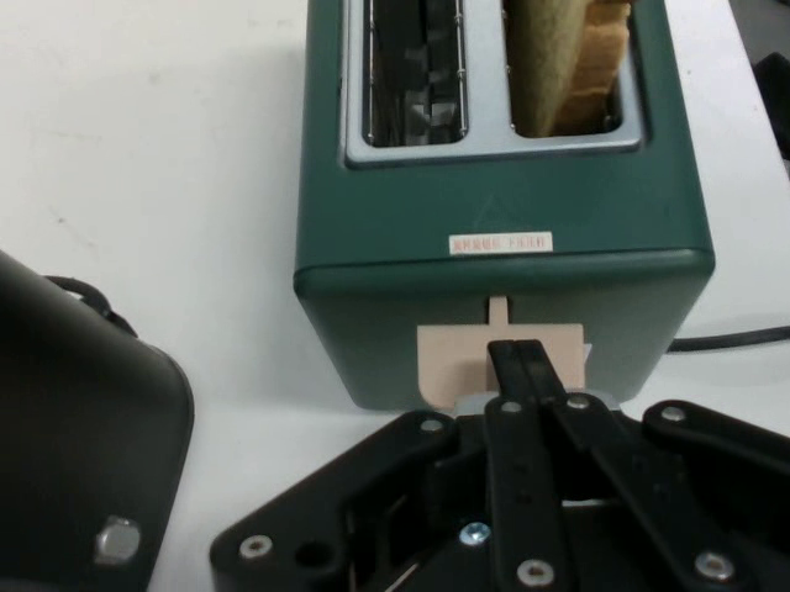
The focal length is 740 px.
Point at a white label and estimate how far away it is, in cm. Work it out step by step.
Position in the image: (511, 243)
Edge pixels: (449, 245), (552, 241)
Size in the image = √((552 − 449)² + (245 − 241)²) = 103 px
Physical size ≈ 3.0 cm
Distance = focal length × physical size / size in the image = 740 × 3.0 / 103 = 21.6 cm
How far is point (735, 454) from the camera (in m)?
0.14
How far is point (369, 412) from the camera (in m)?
0.36
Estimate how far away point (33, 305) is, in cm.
25.6
